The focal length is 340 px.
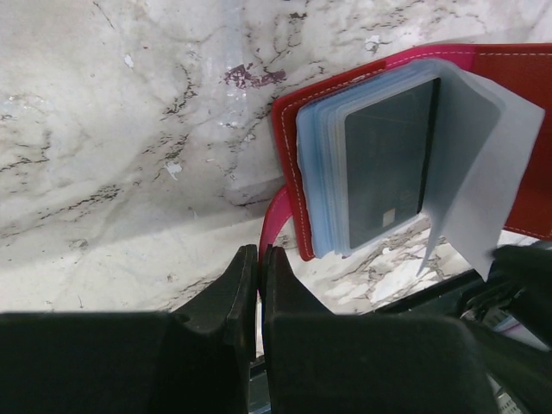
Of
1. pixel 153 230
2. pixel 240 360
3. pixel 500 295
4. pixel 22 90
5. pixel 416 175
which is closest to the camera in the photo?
pixel 240 360

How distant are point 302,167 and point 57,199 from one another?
10.2 cm

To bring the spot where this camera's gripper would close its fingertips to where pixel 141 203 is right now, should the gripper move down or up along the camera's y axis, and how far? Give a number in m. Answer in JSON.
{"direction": "up", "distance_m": 0.022}

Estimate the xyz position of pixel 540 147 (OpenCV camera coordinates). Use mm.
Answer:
(122, -30, 156)

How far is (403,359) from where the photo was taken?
0.101 ft

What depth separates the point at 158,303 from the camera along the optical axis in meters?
0.184

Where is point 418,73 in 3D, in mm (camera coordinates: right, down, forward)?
(62, -61, 149)

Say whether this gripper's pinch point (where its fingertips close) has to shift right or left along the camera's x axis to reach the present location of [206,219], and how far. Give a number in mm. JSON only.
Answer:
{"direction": "left", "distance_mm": 29}

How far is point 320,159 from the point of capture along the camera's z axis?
0.154 meters

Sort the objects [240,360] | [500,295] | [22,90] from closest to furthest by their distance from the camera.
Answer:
[240,360] → [22,90] → [500,295]

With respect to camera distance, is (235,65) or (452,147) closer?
(235,65)

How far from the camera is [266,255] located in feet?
0.446

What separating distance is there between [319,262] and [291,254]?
25 mm

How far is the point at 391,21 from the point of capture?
143 millimetres

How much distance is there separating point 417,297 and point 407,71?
22.6 centimetres

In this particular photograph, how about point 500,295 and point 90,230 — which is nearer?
point 90,230

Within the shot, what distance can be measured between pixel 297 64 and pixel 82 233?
4.53 inches

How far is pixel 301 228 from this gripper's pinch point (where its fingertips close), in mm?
41

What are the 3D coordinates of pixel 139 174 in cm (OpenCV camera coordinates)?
(-5.7, -1.5, 13.8)

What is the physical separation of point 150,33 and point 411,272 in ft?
0.833

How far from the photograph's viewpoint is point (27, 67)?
104 mm

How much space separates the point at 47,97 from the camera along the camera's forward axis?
11.0cm

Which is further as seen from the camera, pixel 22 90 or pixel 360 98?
pixel 360 98

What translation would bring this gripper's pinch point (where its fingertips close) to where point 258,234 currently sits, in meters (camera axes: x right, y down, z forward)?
(-0.005, -0.006, 0.035)

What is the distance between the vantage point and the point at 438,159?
0.176m

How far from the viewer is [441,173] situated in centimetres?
17.9

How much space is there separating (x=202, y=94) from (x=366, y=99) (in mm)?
67
